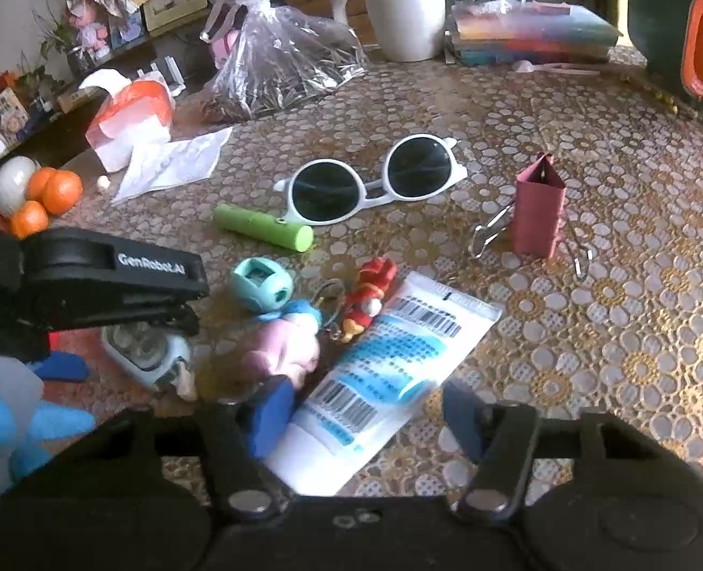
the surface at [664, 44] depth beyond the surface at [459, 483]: 11.1 cm
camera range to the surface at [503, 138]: 28.1 cm
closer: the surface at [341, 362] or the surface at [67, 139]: the surface at [341, 362]
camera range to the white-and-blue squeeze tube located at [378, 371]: 15.7 cm
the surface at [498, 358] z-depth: 17.5 cm
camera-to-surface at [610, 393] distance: 14.9 cm
